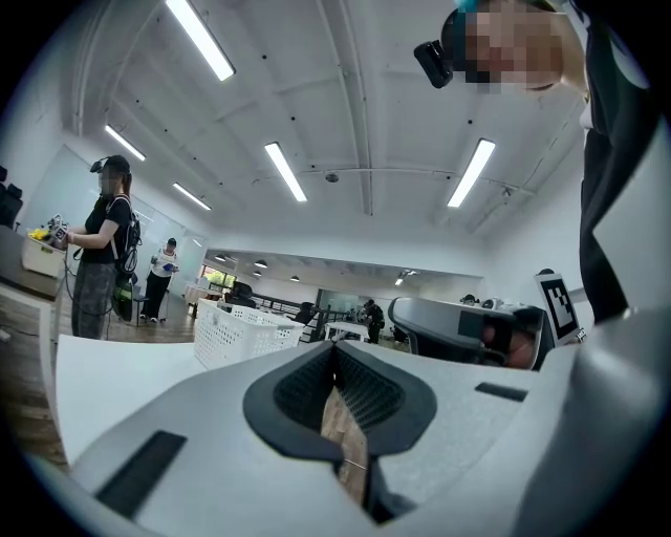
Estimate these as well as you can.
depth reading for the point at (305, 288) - 5.45 meters
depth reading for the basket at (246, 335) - 0.36 meters
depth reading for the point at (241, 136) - 2.37 meters
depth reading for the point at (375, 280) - 5.67 meters
